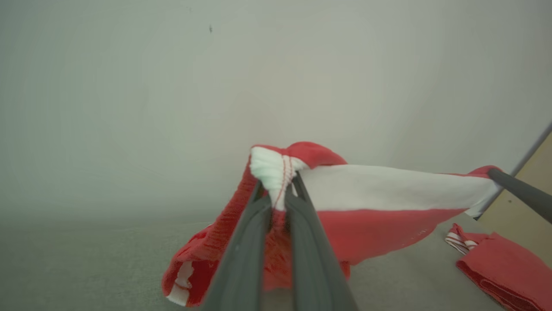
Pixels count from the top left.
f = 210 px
With pixel [122, 70] set to zero depth, pixel [188, 150] sits at 8.3 cm.
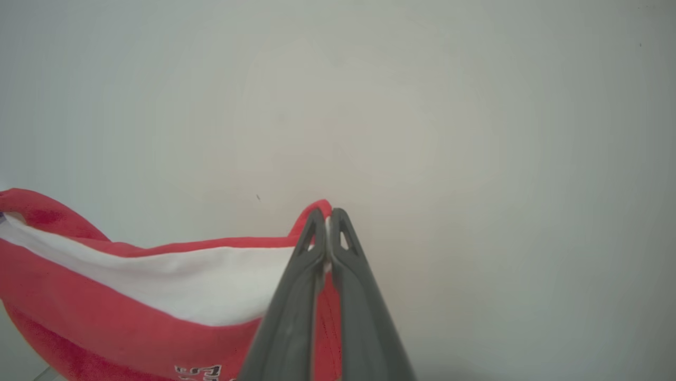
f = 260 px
With pixel [450, 273] set to zero depth, pixel [184, 18] sits at 7.2 cm.
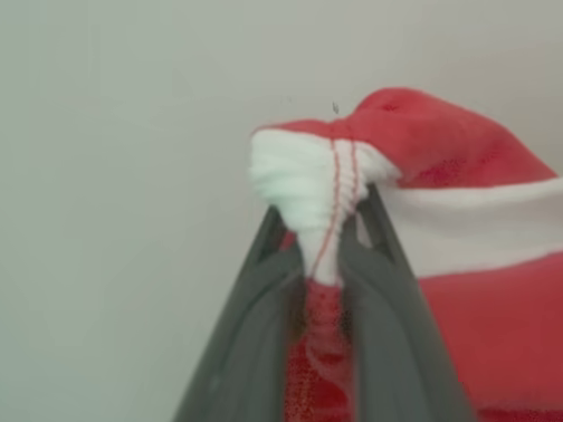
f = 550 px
With pixel [253, 53] set to zero depth, pixel [83, 310] sits at 6.2 cm.
